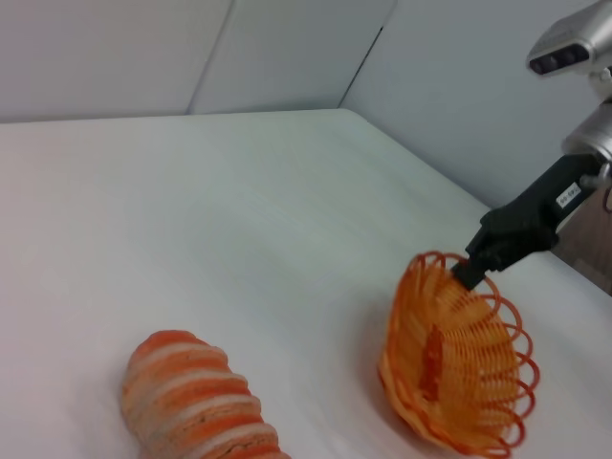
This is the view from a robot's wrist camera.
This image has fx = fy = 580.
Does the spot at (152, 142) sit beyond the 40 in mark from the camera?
no
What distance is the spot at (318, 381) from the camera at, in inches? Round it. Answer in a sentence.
The spot at (318, 381) sits 15 in from the camera.
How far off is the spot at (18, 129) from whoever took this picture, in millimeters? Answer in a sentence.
The z-distance from the camera to the spot at (18, 129) is 453 mm.
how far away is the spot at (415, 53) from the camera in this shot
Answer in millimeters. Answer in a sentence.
The distance between the lens and the spot at (415, 53) is 914 mm.
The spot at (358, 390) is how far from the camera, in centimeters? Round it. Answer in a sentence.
The distance between the lens and the spot at (358, 390) is 40 cm.
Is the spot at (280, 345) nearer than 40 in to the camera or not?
yes
